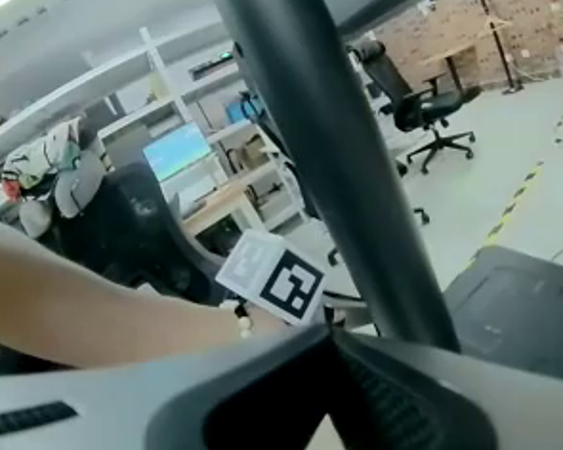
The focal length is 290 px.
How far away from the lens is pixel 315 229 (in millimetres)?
2304

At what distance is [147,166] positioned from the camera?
3.053ft

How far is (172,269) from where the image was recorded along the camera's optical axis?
109.7 centimetres

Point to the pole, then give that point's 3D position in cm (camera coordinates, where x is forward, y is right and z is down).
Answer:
(291, 71), at (11.5, 0.3, -6.7)

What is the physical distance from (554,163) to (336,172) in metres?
2.019

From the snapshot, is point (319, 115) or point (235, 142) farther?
point (235, 142)

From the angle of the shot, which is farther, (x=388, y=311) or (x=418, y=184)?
(x=418, y=184)

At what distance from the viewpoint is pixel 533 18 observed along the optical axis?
1.892 meters

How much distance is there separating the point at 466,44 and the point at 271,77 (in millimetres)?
4226

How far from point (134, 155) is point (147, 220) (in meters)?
0.864

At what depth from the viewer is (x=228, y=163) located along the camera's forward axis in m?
2.622

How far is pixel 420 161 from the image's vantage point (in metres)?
2.321

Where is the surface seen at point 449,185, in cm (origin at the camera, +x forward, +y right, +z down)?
(177.4, 116.3, -24.7)

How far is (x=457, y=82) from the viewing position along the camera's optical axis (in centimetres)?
310.5

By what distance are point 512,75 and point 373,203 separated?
407.4 cm

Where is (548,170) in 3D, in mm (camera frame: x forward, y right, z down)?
(1264, 1592, -272)

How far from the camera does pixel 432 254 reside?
1.367 m

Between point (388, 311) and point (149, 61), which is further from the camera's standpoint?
point (149, 61)
